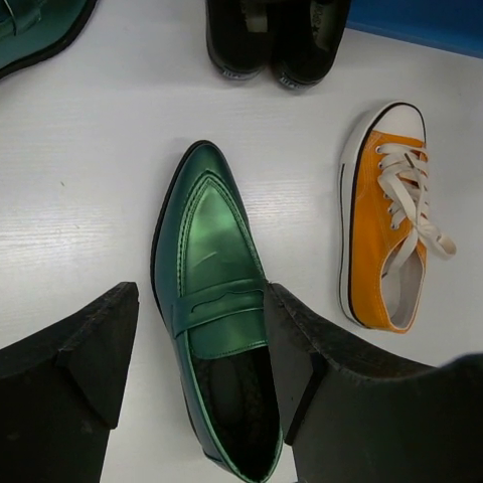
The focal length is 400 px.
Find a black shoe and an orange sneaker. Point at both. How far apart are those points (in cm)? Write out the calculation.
Black shoe: pixel (311, 24), depth ≈ 35.6 cm
Orange sneaker: pixel (389, 233), depth ≈ 38.6 cm
Difference in the image plane ≈ 20.8 cm
Depth difference = 38.6 - 35.6 = 3.0 cm
Total distance = sqrt(difference in the image plane^2 + depth difference^2) = sqrt(20.8^2 + 3.0^2) = 21.0 cm
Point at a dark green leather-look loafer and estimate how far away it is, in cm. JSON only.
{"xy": [206, 267], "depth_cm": 35.1}
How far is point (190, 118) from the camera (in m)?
0.408
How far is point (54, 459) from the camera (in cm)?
7.7
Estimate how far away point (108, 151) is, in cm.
38.9
